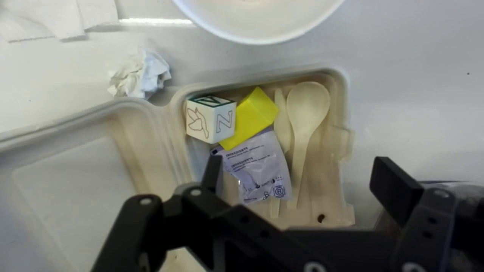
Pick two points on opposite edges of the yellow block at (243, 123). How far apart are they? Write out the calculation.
True size ≈ 6.1 cm
Endpoints: (220, 145), (270, 99)
Size in the image = √((270 - 220)² + (145 - 99)²) = 68 px
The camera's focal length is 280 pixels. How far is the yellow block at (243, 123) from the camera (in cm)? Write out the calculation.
Distance = focal length · true size / size in the image = 280 · 6.1 / 68 = 25.1 cm
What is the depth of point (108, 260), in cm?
7.9
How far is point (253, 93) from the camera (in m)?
0.233
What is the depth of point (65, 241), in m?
0.244
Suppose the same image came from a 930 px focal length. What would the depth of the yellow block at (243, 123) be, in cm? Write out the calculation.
Distance = focal length · true size / size in the image = 930 · 6.1 / 68 = 83.4 cm
